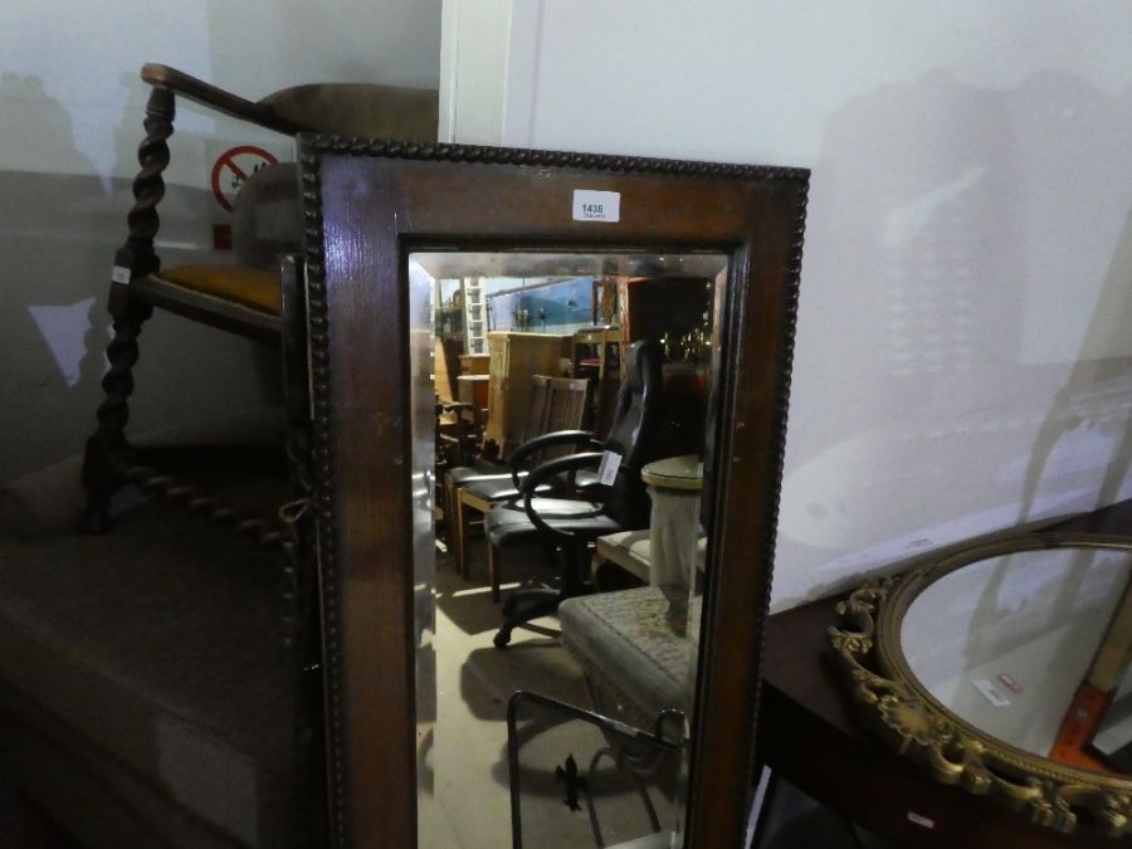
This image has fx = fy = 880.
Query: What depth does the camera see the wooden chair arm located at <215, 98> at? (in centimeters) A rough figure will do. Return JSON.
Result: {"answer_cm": 173}
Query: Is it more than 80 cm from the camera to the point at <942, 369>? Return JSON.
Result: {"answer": true}
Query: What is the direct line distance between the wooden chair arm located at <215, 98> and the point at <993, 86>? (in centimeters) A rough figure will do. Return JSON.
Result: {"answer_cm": 143}
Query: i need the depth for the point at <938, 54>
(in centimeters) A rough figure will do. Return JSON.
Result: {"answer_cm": 142}
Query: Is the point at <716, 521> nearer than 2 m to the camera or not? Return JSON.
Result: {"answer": true}
